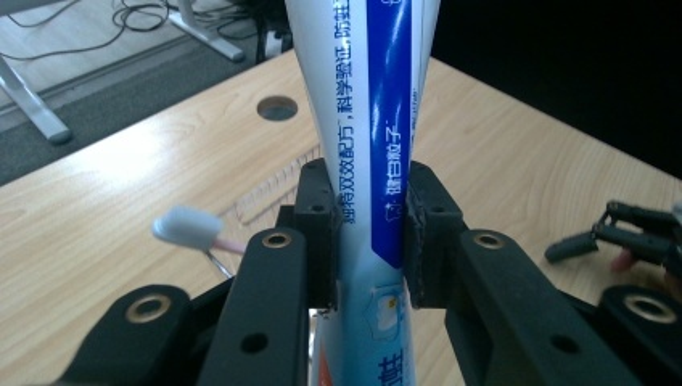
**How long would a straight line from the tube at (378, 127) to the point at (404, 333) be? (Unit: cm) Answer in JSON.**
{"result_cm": 5.7}

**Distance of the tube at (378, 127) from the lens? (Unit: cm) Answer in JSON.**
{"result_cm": 8.4}

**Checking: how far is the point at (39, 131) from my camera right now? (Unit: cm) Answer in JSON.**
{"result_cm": 117.6}

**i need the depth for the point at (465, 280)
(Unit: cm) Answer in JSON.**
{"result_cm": 7.1}

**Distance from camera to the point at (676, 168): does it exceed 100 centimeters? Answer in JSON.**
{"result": false}

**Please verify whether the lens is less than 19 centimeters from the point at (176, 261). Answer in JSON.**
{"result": false}

